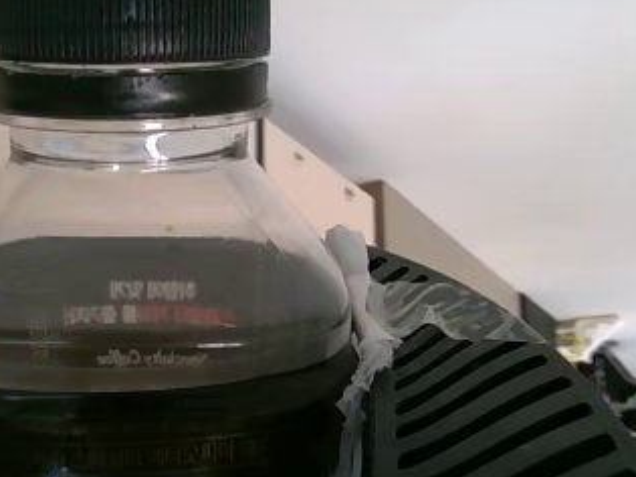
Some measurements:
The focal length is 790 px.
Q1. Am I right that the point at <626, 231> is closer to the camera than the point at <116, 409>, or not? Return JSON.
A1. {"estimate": false}

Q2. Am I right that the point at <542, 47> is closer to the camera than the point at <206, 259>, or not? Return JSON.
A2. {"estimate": false}

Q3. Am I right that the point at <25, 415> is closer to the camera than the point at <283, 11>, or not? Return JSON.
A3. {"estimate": true}

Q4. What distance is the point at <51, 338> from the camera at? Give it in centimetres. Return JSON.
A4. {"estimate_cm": 8.6}

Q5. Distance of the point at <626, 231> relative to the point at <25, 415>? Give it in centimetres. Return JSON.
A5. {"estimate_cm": 131.7}

